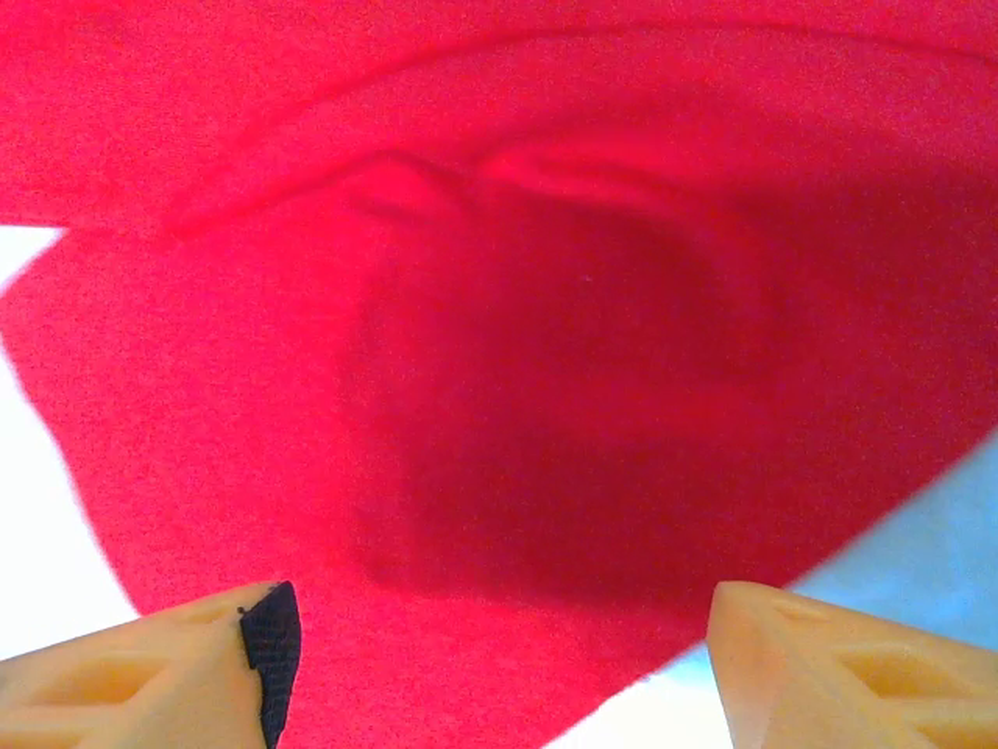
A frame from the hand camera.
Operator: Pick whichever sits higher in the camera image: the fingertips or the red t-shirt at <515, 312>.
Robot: the red t-shirt at <515, 312>
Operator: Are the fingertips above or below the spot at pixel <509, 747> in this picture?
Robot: above
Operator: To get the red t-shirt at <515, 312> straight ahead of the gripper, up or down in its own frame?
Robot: up
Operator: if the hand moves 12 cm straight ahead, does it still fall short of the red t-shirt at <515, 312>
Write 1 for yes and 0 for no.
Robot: 0
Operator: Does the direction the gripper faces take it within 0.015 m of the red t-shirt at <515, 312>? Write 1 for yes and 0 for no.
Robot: 0
